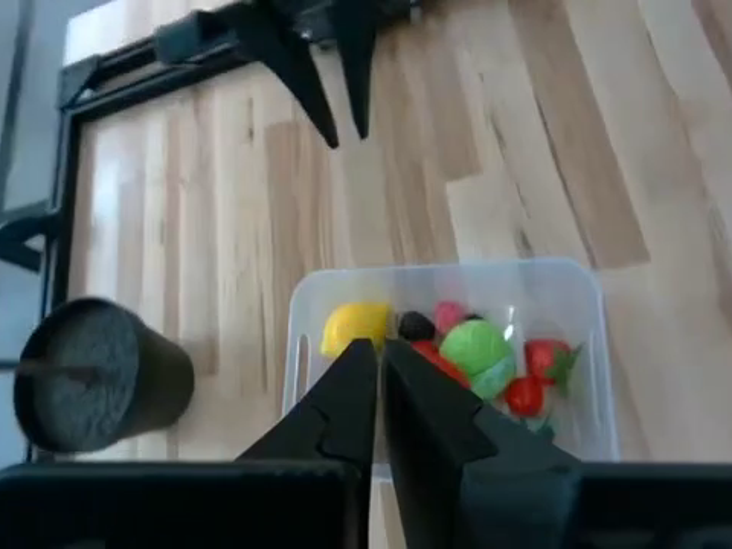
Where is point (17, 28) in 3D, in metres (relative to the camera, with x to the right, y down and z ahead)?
(-1.577, -1.115, 2.142)

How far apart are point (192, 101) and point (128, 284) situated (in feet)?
0.692

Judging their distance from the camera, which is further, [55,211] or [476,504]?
[55,211]

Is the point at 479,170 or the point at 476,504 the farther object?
the point at 479,170

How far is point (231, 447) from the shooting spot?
40.3 centimetres

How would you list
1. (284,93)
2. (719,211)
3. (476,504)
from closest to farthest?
(476,504) → (719,211) → (284,93)

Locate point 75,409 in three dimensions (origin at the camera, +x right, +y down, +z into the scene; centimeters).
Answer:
(-21.9, 10.2, 35.8)

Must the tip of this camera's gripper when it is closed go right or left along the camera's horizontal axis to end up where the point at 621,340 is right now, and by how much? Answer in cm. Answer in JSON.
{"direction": "right", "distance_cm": 17.1}

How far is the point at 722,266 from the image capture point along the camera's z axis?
0.343 meters

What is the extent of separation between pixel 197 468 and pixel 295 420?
34 mm

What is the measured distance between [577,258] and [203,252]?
1.074ft

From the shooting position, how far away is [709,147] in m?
0.369

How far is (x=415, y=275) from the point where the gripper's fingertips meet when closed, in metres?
0.295

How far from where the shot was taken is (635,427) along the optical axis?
12.99 inches

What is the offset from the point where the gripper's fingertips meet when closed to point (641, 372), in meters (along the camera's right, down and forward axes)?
(0.180, 0.046, 0.229)

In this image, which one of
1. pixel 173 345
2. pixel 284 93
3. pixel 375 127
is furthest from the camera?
pixel 284 93

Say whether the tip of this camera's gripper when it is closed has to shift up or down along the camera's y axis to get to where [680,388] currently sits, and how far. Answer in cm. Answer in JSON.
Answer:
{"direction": "down", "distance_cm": 5.4}

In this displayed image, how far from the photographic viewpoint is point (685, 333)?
1.109 ft

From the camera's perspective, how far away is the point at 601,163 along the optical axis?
38.7 centimetres

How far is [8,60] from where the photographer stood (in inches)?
82.35

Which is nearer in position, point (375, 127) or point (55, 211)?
point (375, 127)

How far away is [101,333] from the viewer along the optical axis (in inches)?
14.76

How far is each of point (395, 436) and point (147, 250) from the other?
0.462 metres

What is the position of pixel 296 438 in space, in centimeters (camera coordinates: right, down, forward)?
(-0.9, 2.1, 6.3)

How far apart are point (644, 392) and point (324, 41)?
41.5cm

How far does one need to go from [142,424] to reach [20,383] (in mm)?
104

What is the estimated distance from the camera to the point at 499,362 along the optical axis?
1.076 feet
